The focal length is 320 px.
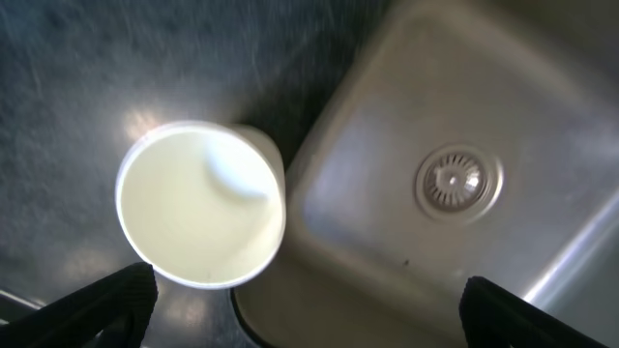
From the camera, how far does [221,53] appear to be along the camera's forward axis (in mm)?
199

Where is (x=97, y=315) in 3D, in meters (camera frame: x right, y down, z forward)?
(-0.047, 0.031, 0.071)

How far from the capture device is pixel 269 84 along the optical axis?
0.20 metres

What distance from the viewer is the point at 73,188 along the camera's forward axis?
0.726ft

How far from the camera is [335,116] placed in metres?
0.21

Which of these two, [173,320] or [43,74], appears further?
[173,320]

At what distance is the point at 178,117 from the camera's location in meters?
0.21

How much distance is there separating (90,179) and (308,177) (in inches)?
5.98

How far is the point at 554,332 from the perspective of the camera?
0.07 meters

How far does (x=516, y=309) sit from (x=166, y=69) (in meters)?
0.21

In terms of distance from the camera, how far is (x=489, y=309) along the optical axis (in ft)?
0.27

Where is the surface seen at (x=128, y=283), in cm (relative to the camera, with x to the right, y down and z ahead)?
(-4.8, 2.8, 8.4)

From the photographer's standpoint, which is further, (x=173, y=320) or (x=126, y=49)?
(x=173, y=320)

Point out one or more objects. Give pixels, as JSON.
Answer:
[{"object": "drain", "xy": [459, 181]}]

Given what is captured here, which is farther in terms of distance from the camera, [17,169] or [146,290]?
[17,169]

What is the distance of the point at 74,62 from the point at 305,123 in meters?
0.15

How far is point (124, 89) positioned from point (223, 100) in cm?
6.5

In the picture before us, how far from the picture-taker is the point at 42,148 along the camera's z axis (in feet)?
0.70
